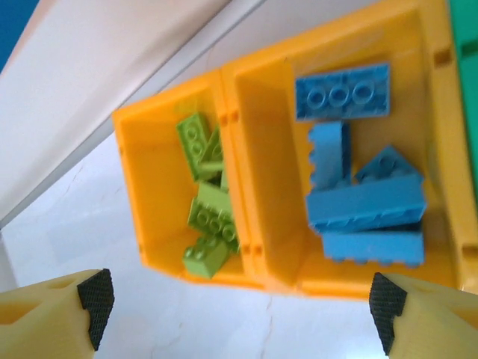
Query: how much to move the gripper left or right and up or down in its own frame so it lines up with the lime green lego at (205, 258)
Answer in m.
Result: left 0.031; down 0.106
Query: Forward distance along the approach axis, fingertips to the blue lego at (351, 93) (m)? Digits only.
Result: 0.137
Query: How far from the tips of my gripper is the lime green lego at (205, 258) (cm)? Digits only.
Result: 17.1
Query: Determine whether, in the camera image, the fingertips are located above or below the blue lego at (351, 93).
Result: below
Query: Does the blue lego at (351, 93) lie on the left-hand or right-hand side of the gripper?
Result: right
